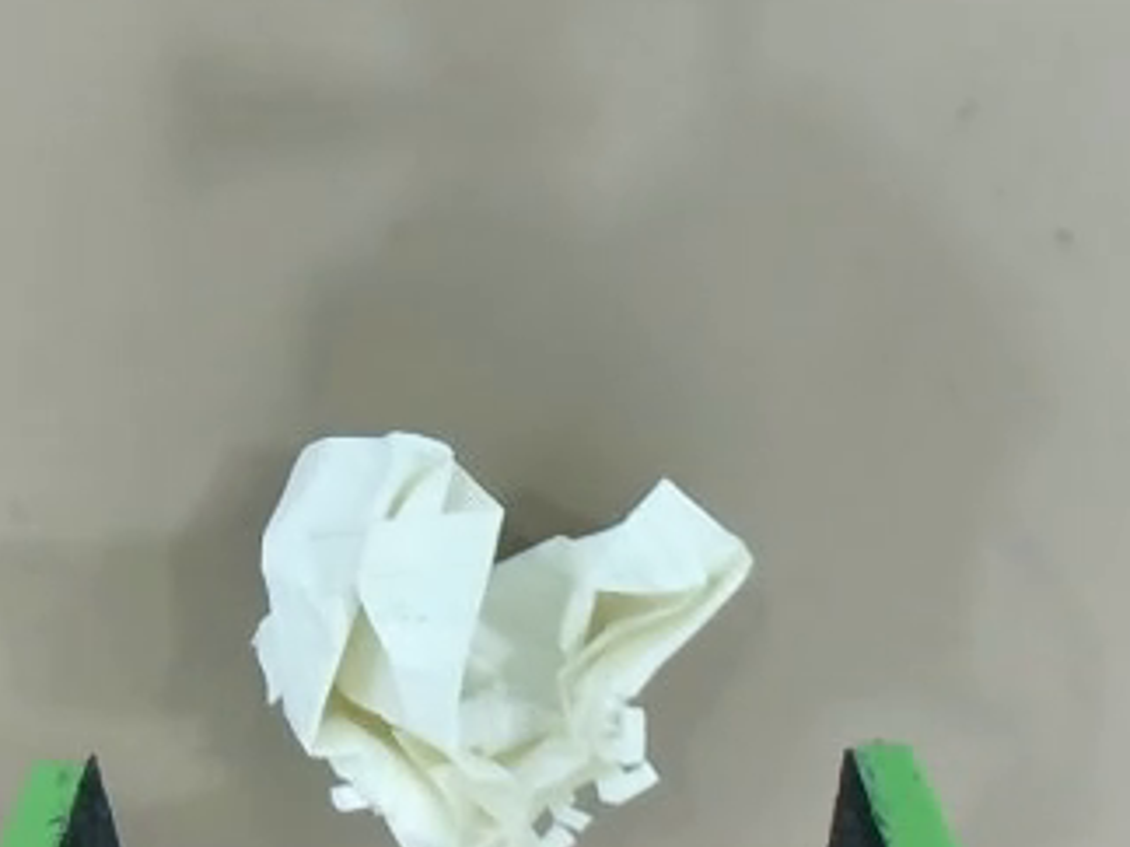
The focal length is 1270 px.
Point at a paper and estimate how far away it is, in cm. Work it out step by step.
Location: (544, 659)
Endpoints: (263, 562), (644, 730)
Span in pixels = sqrt((644 - 263)^2 + (730 - 562)^2) = 416 px
True span: about 6.0 cm
Depth = focal length * true span / span in pixels = 1270 * 6.0 / 416 = 18.3 cm
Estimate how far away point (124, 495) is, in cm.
18.9
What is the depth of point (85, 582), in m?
0.193
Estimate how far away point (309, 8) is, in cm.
17.0
